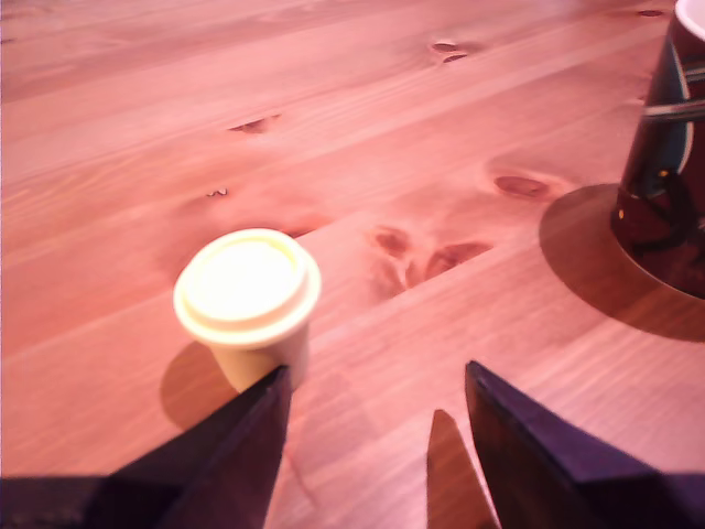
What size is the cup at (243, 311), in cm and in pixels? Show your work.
Actual size ≈ 4.4 cm
Edge pixels: (230, 384), (258, 229)
Size in the image = √((258 − 230)² + (384 − 229)²) = 158 px
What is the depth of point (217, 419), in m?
0.101
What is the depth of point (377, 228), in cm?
19.9
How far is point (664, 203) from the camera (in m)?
0.163
